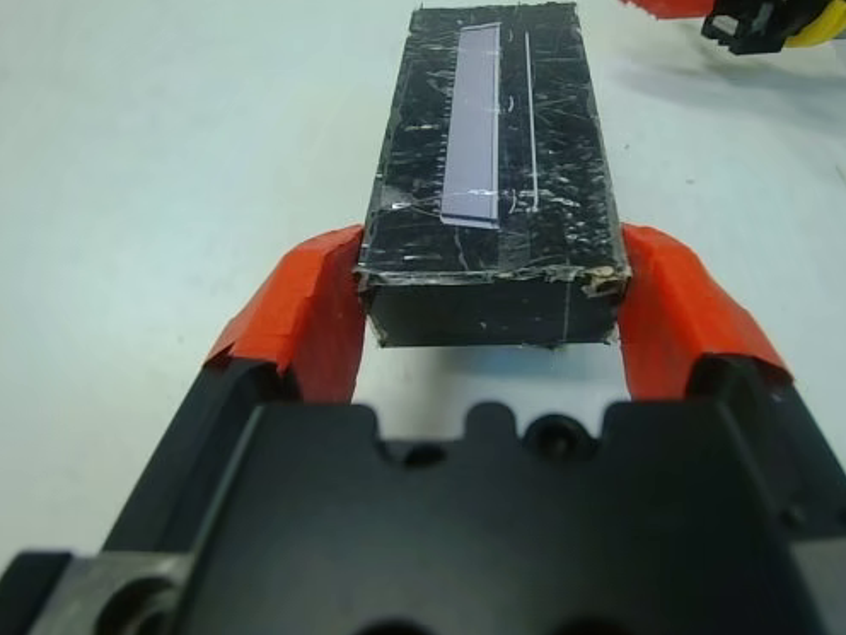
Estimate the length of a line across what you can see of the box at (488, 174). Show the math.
Actual size ≈ 5.4 cm
Edge pixels: (377, 174), (608, 174)
Apparent size = 608 − 377 = 231 px
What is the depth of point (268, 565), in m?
0.046
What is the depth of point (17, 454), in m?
0.118
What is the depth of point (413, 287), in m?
0.103
